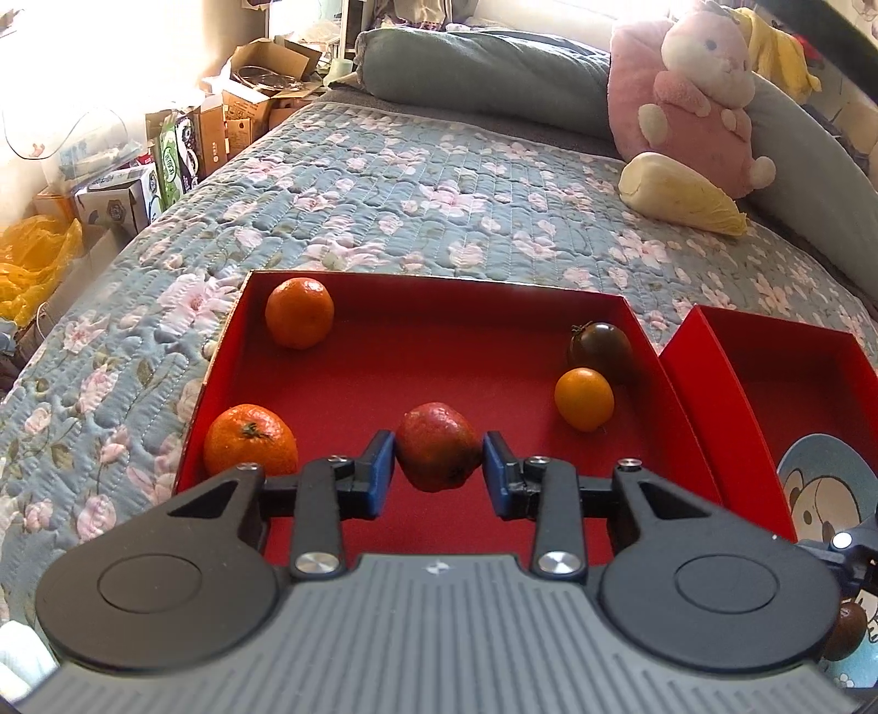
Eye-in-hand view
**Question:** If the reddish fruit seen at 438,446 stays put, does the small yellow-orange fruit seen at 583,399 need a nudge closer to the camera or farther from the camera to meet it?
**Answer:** Closer.

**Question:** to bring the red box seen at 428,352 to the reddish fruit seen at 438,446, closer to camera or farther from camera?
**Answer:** Closer.

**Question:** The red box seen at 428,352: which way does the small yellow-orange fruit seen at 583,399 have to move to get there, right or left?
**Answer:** Left.

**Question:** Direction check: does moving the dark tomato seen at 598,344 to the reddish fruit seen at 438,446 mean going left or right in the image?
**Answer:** Left.

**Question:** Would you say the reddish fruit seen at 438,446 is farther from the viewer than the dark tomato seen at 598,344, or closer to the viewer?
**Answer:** Closer.

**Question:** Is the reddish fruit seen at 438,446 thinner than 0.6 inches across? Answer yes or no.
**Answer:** No.

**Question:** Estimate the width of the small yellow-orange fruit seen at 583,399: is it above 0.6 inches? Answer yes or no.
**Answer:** Yes.

